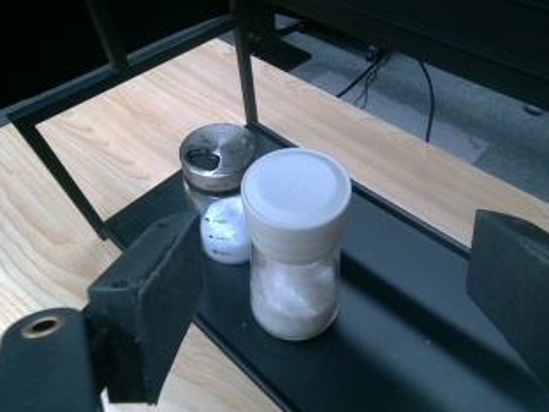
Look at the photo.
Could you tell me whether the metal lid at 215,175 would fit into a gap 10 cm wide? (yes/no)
Yes
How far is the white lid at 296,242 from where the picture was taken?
18.6 cm
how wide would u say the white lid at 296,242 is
5.1 cm
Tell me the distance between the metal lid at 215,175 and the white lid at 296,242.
8.8 cm
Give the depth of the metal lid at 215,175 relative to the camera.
24.6 cm
